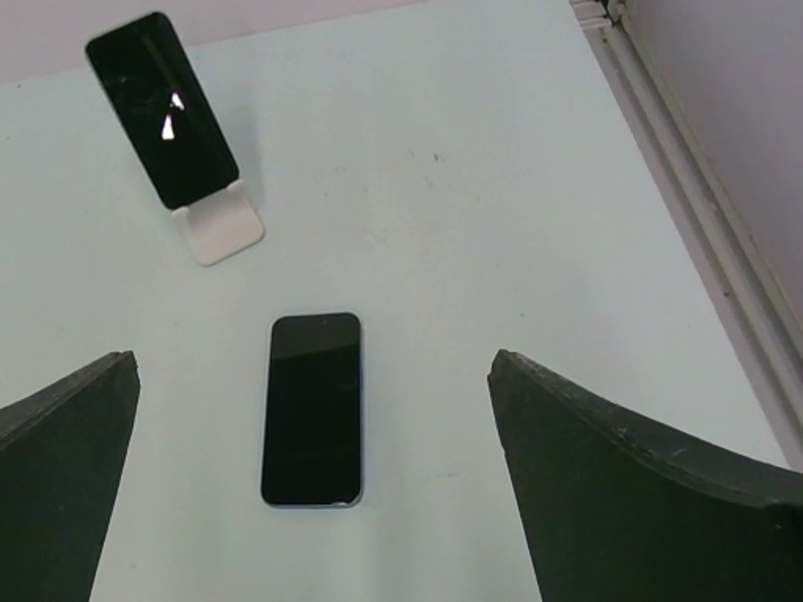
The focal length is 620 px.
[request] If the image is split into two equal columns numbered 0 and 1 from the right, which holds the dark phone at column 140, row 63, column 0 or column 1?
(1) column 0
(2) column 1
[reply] 2
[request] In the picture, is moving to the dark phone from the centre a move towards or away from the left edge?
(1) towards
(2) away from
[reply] 1
